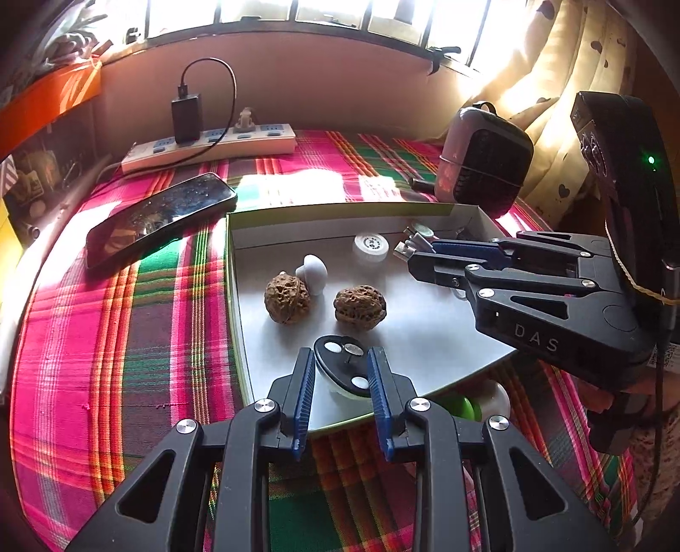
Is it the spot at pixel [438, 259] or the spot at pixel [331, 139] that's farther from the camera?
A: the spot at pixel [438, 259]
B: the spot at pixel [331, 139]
B
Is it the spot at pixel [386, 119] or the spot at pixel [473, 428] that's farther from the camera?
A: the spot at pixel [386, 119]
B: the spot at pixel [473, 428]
A
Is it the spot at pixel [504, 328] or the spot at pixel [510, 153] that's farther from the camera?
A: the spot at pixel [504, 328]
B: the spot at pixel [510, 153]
B
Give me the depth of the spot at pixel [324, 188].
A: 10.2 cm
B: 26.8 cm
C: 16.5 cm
B
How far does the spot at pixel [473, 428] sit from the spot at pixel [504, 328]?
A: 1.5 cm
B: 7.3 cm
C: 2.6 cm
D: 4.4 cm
D
